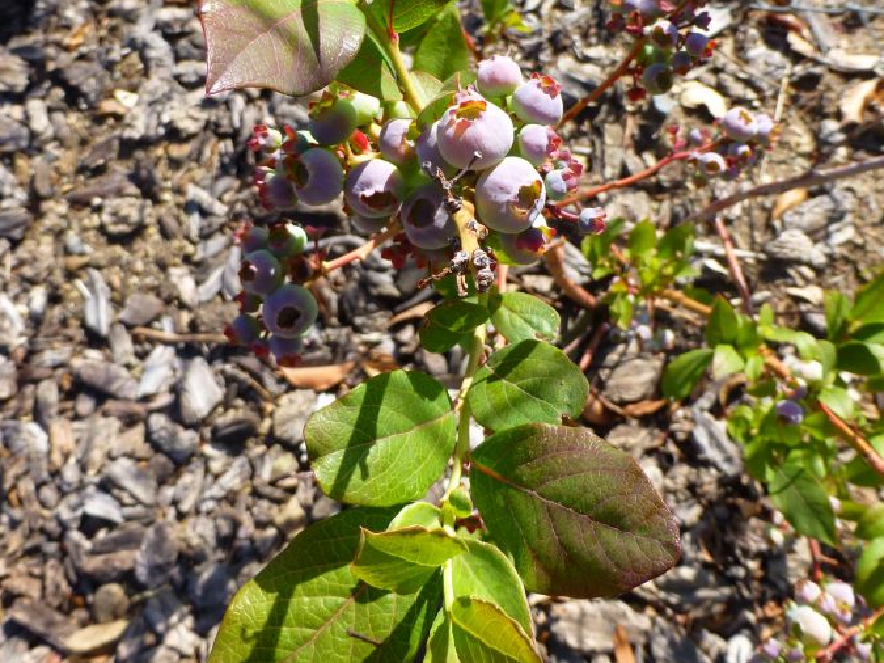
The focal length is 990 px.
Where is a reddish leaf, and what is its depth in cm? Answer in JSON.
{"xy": [275, 33], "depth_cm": 16.0}
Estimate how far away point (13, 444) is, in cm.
34.0
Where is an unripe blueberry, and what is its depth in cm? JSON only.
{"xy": [474, 132], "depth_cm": 16.5}
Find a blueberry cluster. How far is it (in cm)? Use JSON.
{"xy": [686, 12], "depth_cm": 25.5}
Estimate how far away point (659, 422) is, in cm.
34.2
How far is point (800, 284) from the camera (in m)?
0.36
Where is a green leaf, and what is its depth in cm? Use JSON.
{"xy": [572, 512], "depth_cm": 17.8}
